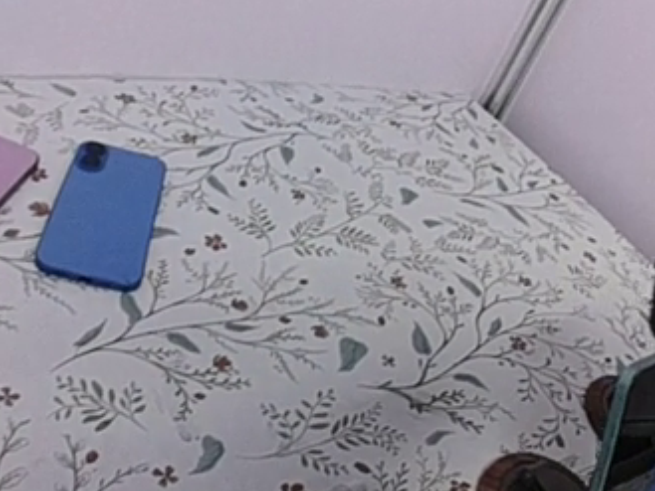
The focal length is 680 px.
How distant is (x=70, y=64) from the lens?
0.57 m

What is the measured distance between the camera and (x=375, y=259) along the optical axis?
1.743 feet

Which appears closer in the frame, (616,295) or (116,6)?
(116,6)

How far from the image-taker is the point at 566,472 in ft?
1.33

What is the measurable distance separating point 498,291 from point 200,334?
268 millimetres

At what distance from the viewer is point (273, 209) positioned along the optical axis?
0.54 metres

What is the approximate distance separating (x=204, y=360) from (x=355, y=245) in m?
0.18

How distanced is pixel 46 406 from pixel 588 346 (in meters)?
0.42

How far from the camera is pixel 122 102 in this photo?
22.68 inches

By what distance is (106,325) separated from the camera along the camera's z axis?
386 mm

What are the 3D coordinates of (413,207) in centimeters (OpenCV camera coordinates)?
(7.8, -3.4, 61.3)

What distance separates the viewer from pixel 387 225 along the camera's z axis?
1.888 ft

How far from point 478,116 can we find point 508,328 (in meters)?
0.41

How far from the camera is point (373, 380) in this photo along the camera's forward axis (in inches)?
16.93

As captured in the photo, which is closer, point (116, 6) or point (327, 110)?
point (116, 6)

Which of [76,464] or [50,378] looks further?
[50,378]

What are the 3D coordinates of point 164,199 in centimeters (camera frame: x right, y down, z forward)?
(-12.2, -3.4, 49.6)
